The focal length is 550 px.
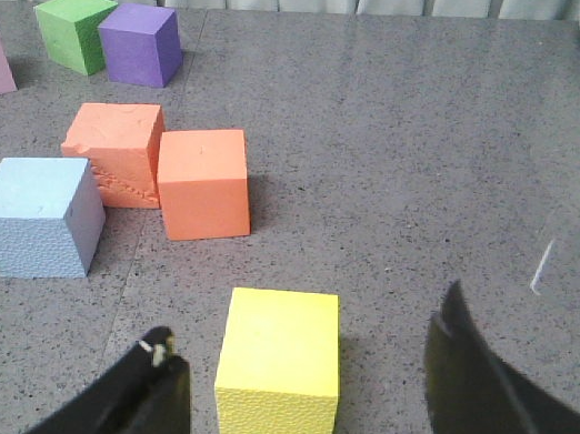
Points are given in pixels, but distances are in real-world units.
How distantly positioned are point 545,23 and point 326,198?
0.46 meters

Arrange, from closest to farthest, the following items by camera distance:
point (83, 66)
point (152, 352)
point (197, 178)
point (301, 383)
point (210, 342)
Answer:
point (152, 352), point (301, 383), point (210, 342), point (197, 178), point (83, 66)

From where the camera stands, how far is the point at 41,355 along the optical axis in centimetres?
34.4

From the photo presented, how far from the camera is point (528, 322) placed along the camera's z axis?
37.0cm

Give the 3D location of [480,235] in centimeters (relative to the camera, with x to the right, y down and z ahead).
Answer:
(14.9, 1.5, 42.8)

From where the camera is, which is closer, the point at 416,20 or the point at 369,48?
the point at 369,48

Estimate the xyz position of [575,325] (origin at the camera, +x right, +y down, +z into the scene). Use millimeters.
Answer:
(191, 73, 369)

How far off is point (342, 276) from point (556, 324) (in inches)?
5.72

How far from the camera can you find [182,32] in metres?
0.67

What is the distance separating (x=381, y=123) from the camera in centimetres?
53.8

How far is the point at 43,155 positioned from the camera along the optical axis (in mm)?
487

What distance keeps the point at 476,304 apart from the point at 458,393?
0.30 m

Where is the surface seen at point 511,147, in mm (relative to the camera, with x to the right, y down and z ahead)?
(208, -66, 515)

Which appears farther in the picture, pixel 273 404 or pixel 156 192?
pixel 156 192

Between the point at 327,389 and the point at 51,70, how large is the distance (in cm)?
49.0

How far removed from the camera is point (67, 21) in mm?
548

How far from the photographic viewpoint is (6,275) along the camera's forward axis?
1.272 feet

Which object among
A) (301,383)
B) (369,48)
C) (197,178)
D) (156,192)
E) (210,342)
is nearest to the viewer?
(301,383)

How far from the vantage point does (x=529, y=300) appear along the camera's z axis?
384mm

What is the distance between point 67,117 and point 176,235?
205 mm

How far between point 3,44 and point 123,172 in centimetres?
33.5

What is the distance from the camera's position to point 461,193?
0.46 m

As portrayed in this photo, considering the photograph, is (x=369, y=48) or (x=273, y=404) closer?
(x=273, y=404)
